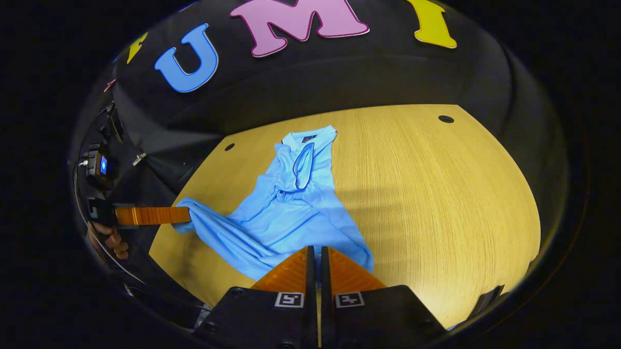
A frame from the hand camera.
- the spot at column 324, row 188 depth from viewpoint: 0.321 metres
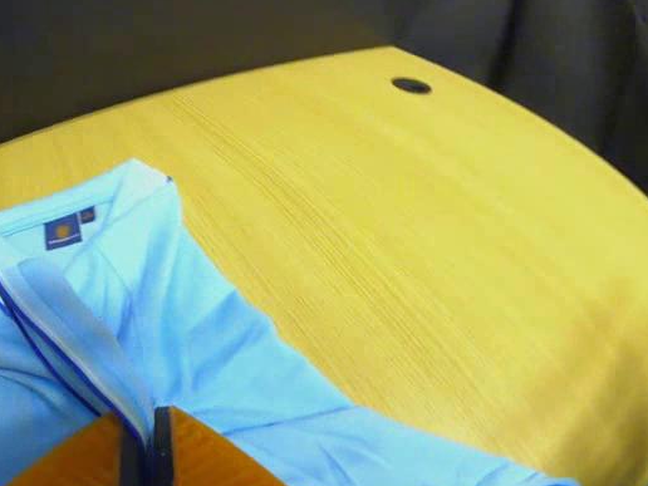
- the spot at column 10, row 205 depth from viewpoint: 0.245 metres
